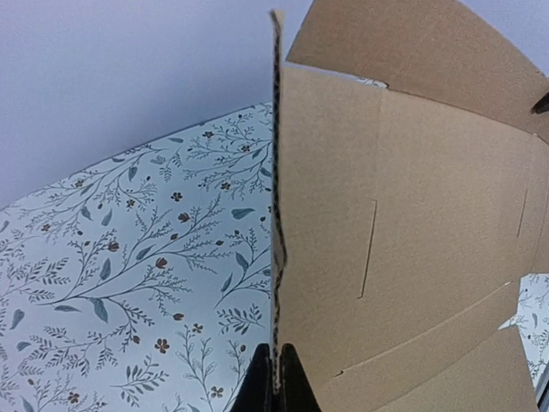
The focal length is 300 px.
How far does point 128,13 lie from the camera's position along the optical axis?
1.042ft

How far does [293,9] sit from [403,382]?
0.564 m

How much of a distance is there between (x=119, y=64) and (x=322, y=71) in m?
0.366

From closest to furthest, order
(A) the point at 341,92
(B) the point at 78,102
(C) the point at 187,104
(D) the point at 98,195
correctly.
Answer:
(A) the point at 341,92 < (B) the point at 78,102 < (D) the point at 98,195 < (C) the point at 187,104

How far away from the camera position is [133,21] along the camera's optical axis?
33.0 cm

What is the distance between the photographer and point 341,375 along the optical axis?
180 mm

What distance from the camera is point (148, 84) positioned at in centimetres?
41.7

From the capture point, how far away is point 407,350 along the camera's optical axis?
0.212 m

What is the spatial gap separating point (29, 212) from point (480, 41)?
56.8 centimetres

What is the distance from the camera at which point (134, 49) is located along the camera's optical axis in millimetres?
363

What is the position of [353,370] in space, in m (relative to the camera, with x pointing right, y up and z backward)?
(0.054, -0.113, -0.184)

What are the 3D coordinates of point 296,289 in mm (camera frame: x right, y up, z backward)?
(11, -40, -144)

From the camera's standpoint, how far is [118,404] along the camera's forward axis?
25.0cm

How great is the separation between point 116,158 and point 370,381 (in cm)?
47.9

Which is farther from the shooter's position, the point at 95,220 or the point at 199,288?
the point at 95,220

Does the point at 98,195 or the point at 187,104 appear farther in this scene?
the point at 187,104

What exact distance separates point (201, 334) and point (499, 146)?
0.354 m

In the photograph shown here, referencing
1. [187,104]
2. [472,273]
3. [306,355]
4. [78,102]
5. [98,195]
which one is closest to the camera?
[306,355]

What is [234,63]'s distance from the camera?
0.487 meters

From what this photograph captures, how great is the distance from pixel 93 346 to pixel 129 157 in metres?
0.305

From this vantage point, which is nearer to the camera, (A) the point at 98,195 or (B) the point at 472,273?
(B) the point at 472,273

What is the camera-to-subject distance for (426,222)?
0.604 feet

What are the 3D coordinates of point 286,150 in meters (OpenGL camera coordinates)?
(0.005, 0.024, -0.130)
